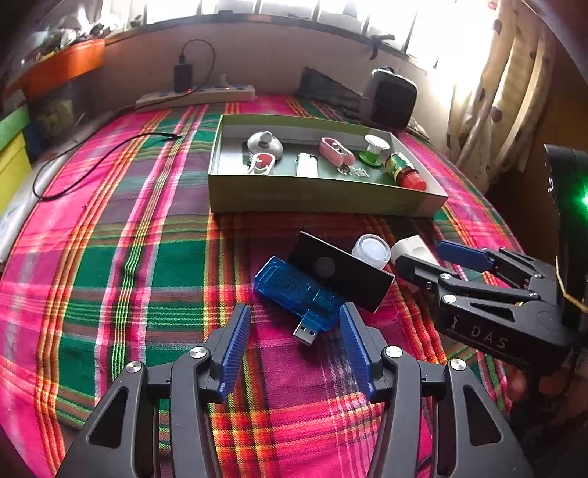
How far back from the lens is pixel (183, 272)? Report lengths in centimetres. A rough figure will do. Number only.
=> 14
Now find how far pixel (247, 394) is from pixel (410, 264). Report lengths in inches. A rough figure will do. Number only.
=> 5
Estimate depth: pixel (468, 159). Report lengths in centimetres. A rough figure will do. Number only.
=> 47
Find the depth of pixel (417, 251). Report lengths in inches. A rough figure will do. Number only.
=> 6
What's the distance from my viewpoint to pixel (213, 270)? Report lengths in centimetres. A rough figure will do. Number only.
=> 14
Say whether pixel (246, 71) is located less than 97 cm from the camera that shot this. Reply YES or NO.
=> YES
